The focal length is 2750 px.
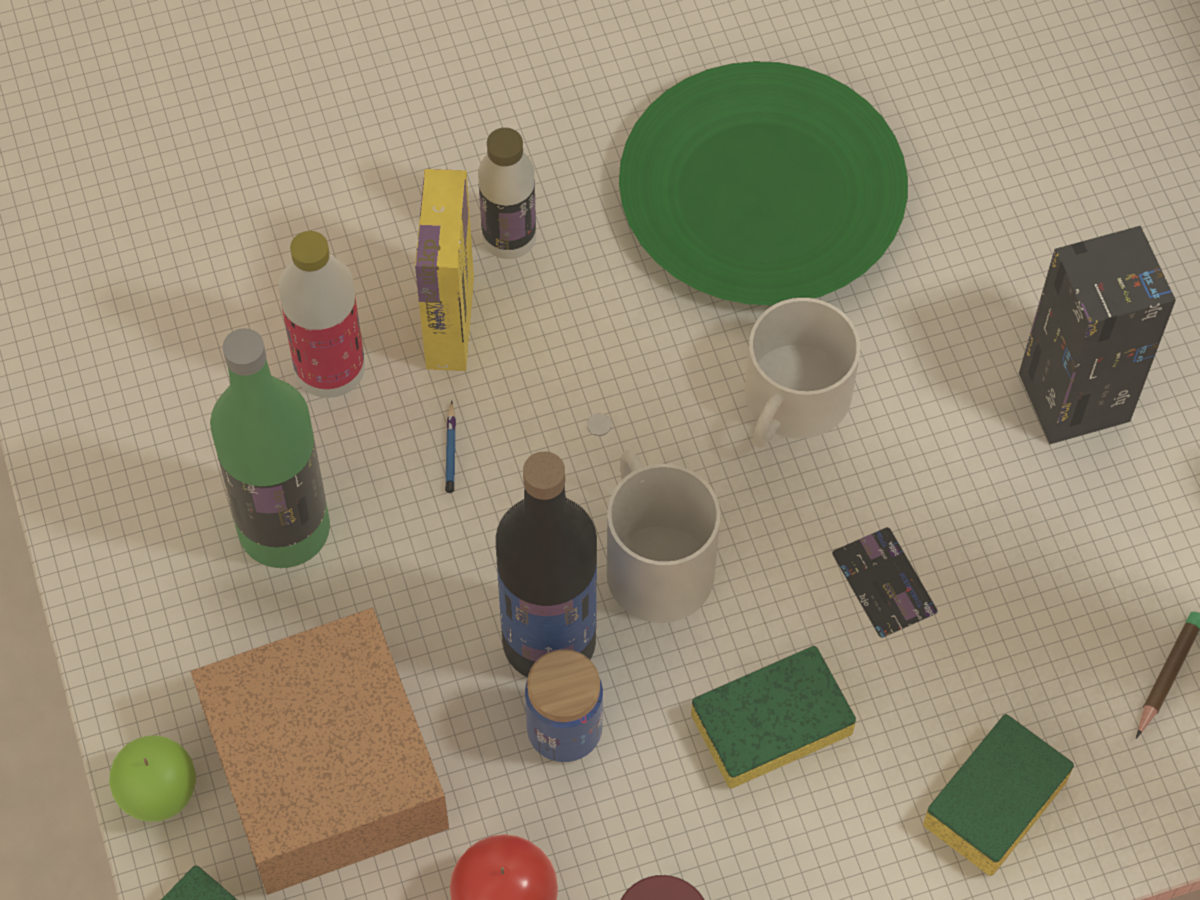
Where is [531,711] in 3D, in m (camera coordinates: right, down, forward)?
(-0.052, 0.200, 2.105)

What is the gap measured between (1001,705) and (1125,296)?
1.115 feet

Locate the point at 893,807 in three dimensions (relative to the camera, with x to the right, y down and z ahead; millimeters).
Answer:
(230, 280, 2153)

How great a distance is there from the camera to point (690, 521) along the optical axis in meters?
2.235

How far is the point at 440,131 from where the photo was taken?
2.442 metres

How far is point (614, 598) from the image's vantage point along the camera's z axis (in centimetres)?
223.3

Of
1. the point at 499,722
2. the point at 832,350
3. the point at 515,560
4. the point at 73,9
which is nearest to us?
the point at 515,560

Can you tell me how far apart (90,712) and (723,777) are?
1.657ft

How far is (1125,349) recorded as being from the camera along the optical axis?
218.1 centimetres

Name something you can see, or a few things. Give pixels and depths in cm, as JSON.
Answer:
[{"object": "pencil", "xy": [450, 450], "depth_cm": 228.8}, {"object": "bottle", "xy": [507, 196], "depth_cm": 229.2}]

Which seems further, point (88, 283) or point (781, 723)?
point (88, 283)

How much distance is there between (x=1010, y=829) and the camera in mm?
2105

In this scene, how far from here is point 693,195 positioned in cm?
240.8

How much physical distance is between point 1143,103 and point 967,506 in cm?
44.1

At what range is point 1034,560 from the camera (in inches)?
88.65

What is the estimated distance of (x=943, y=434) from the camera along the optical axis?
2305mm

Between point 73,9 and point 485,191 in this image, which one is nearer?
point 485,191

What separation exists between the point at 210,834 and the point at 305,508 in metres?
0.265
